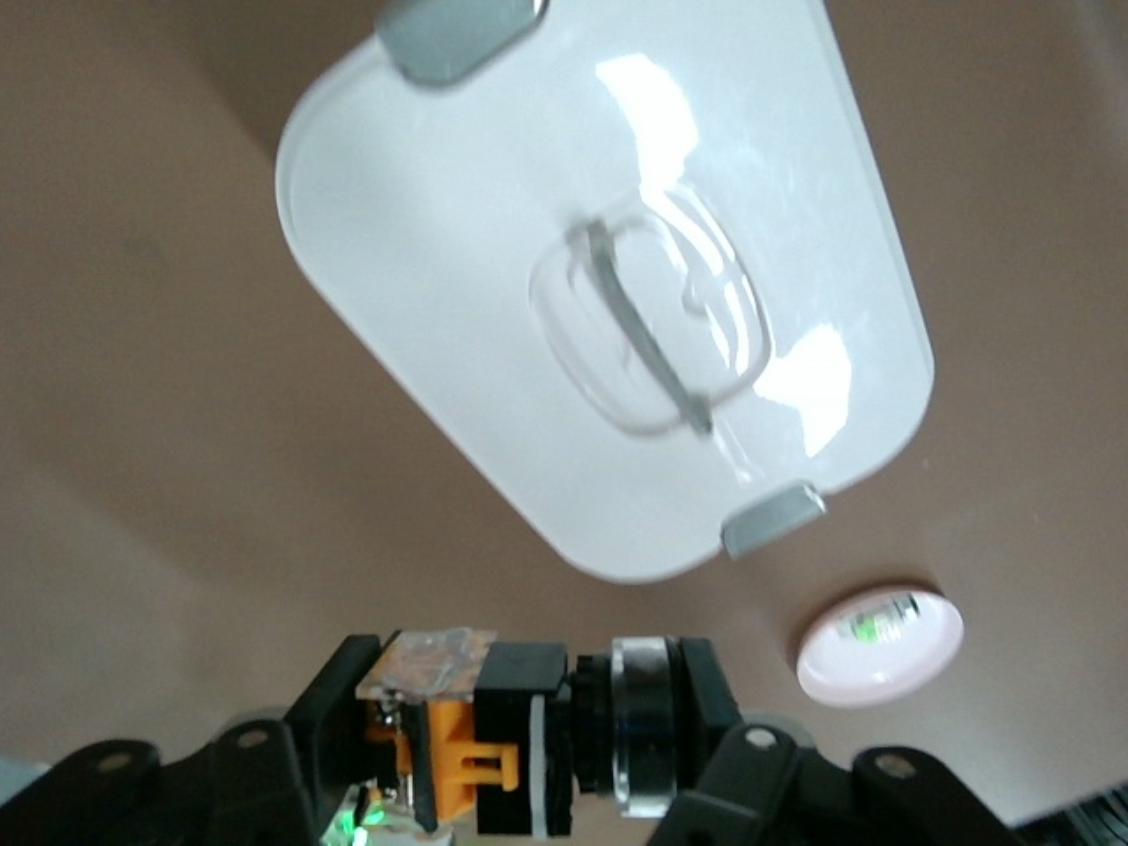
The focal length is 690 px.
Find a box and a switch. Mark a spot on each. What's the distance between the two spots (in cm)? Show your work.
Box: pixel (459, 212), depth: about 28.8 cm
Switch: pixel (441, 760), depth: about 12.6 cm
Offset across the image: about 15.5 cm
Depth offset = 28.8 - 12.6 = 16.2 cm
Total distance = sqrt(offset across the image^2 + depth offset^2) = sqrt(15.5^2 + 16.2^2) = 22.4 cm
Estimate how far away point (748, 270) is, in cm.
31.9
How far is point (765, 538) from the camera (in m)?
0.411
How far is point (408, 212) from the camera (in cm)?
28.5
